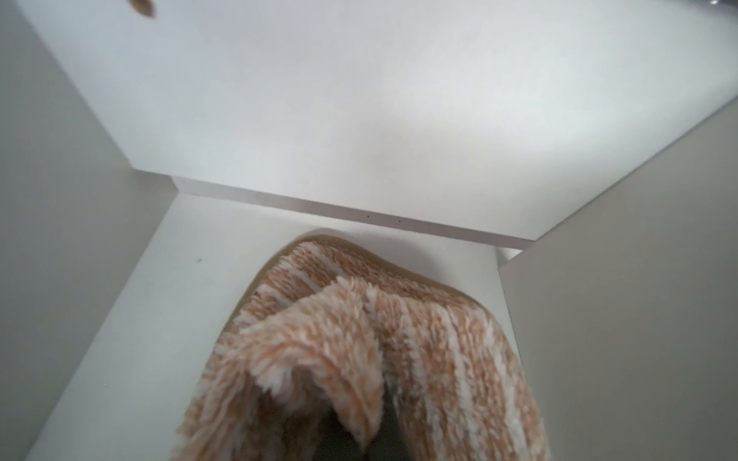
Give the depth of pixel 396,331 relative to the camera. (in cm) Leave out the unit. 9.2
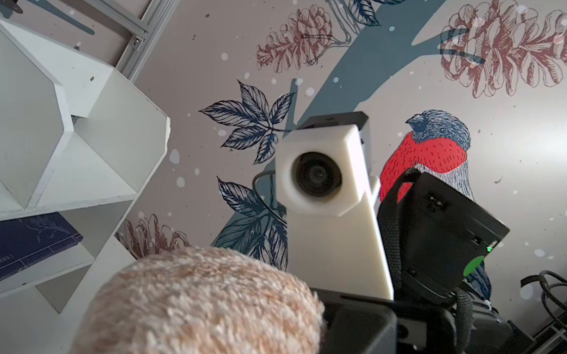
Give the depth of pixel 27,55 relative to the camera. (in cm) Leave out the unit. 29.5
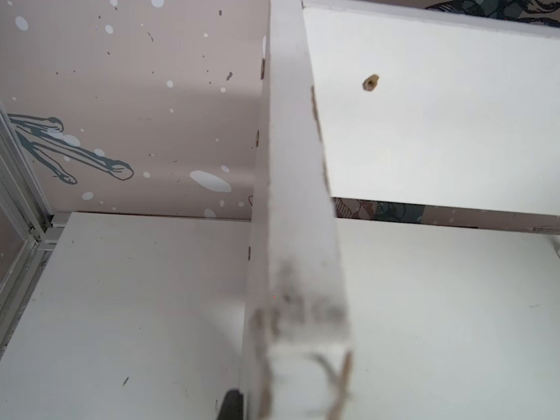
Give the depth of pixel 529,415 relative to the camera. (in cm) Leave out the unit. 16.4
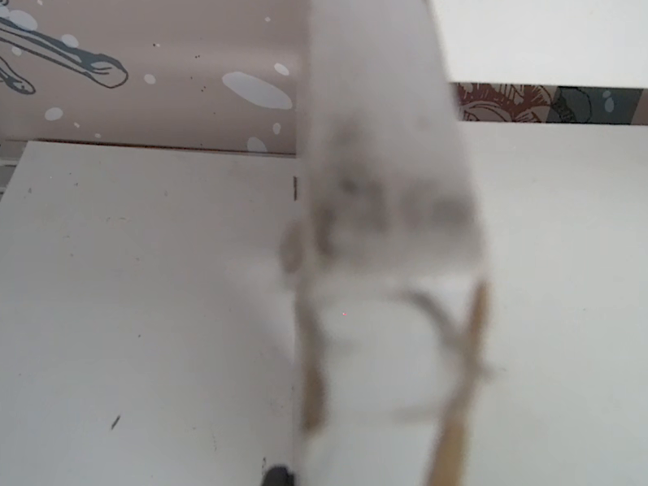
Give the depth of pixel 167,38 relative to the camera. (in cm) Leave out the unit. 44.5
